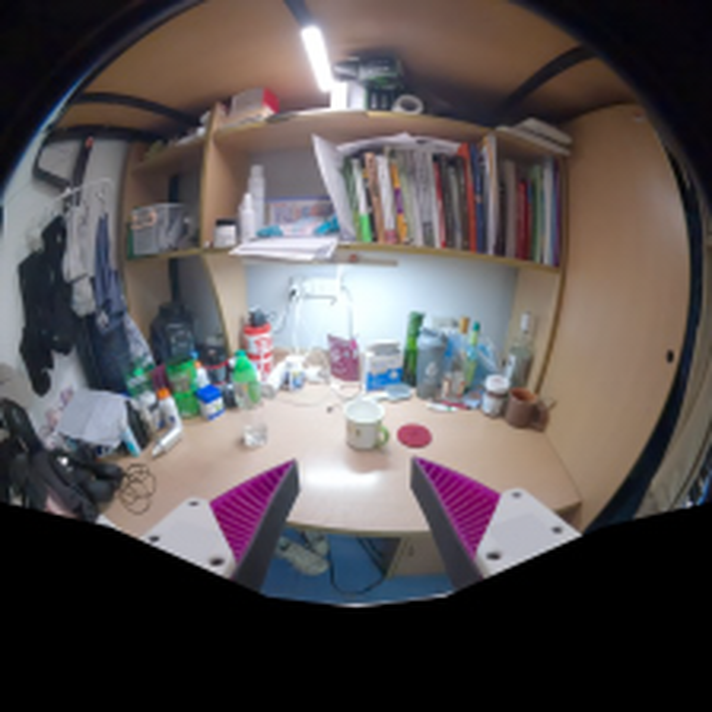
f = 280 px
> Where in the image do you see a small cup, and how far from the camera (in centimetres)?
(367, 427), 62 cm
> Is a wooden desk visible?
yes
